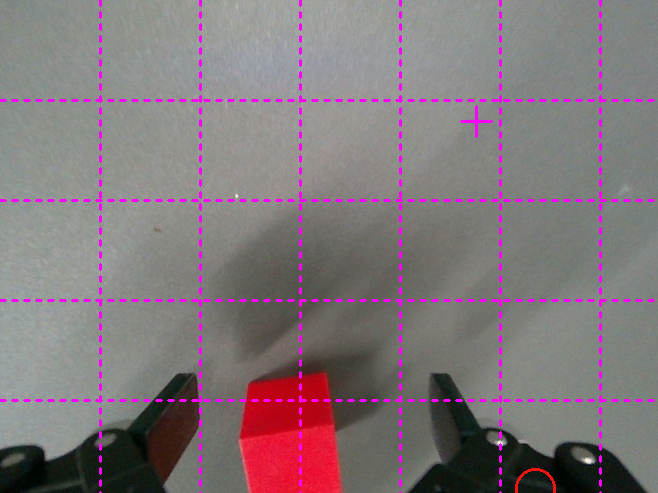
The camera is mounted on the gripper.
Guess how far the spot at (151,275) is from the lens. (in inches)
6.3 inches
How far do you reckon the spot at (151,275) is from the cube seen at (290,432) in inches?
3.3 inches
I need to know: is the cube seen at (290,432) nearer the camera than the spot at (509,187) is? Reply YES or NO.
YES
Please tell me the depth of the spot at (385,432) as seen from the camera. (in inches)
7.5 inches
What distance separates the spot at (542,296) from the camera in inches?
7.2 inches
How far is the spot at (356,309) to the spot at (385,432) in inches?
2.6 inches
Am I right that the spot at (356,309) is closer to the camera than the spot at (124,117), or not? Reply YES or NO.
NO
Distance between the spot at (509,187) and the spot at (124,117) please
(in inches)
6.1 inches
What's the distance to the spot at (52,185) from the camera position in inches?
5.9 inches
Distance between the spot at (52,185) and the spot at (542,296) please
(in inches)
8.3 inches
